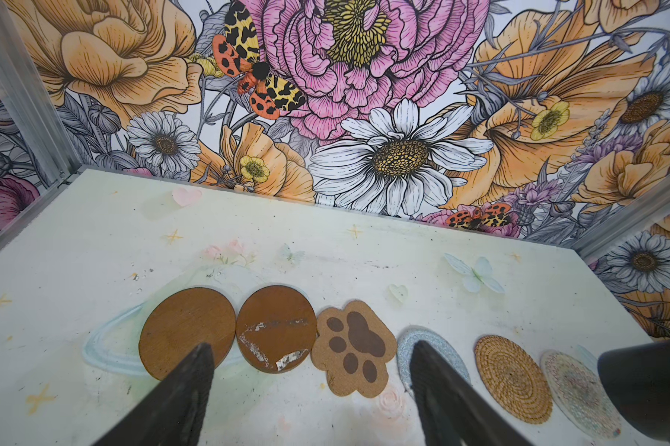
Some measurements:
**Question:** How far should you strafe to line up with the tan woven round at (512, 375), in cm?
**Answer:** 29.6 centimeters to the right.

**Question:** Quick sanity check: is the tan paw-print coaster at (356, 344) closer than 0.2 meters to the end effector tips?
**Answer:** no

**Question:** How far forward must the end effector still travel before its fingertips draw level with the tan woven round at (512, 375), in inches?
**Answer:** The tan woven round at (512, 375) is 6.5 inches ahead.

